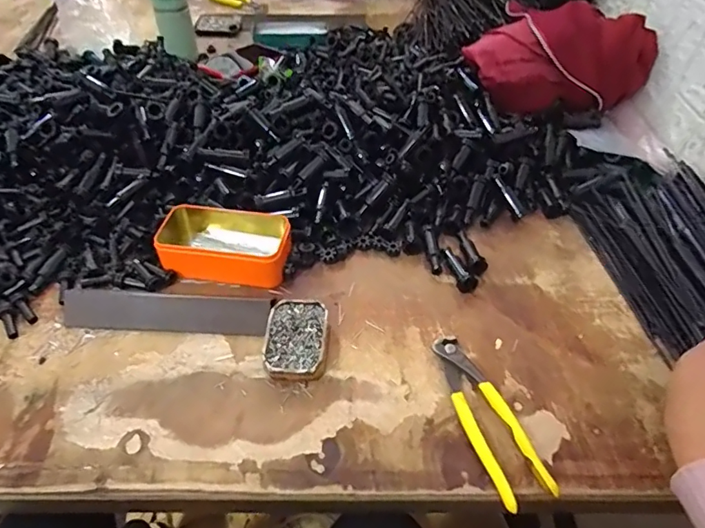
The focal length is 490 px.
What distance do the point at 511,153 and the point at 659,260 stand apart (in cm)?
22.5

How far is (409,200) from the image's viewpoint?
2.076 ft

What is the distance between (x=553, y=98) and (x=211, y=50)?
64.8cm

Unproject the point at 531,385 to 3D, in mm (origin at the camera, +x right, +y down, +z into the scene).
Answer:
(175, 118, 474)

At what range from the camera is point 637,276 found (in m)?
0.557

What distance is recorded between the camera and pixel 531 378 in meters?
0.478

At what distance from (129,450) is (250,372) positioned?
0.409 ft

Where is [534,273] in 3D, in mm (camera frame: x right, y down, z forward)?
(213, 11, 575)

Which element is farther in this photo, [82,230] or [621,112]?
[621,112]

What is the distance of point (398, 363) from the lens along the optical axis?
0.492 metres

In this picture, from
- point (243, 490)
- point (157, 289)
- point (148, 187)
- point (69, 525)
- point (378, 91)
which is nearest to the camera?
point (243, 490)

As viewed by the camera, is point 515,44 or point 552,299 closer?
point 552,299

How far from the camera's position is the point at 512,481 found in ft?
1.335

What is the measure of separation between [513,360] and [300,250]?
0.863 feet

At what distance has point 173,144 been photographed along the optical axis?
0.646 m

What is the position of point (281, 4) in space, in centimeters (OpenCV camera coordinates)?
(-16.3, -59.3, 113.1)

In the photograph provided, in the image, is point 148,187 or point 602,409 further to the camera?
point 148,187

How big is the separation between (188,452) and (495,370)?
29.8 centimetres

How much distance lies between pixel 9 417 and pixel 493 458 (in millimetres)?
434

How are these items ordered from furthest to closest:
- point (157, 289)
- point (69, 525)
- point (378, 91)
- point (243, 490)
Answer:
point (378, 91) > point (157, 289) > point (69, 525) > point (243, 490)

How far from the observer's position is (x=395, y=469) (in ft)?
1.366

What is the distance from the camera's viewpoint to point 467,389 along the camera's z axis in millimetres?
468

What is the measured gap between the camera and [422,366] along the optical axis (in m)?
0.489
